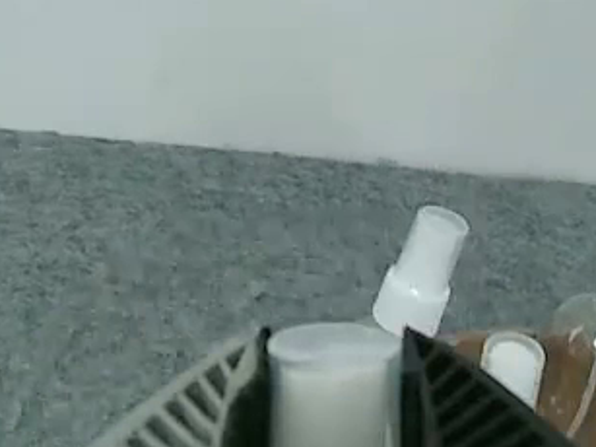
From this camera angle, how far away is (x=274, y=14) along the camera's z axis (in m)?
0.497

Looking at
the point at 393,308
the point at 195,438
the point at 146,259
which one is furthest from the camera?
the point at 146,259

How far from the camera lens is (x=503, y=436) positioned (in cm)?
10.4

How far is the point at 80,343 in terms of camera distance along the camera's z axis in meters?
0.397

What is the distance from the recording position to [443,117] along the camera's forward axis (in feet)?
1.814

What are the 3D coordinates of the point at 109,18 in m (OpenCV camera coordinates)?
(-0.102, -0.112, 0.492)

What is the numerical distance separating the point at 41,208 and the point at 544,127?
0.315m

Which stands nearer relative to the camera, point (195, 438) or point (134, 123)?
point (195, 438)

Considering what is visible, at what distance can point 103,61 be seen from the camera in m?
0.508

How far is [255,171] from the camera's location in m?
0.505

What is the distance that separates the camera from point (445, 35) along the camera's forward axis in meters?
0.515

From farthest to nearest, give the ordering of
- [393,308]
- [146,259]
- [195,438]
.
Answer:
[146,259]
[393,308]
[195,438]

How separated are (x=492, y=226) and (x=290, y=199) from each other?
0.124 metres

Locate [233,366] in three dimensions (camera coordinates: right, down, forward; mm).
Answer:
(-9, 20, 122)

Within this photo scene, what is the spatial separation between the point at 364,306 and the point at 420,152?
0.156m

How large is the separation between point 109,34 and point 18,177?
96 millimetres

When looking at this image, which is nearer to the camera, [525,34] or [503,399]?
[503,399]

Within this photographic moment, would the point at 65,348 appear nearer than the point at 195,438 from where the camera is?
No

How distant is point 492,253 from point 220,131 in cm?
18.1

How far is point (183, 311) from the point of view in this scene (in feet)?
1.390

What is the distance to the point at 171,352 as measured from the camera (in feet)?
1.332

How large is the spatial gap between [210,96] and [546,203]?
0.218 meters

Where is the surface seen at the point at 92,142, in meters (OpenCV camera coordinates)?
(-0.112, -0.044, 0.496)
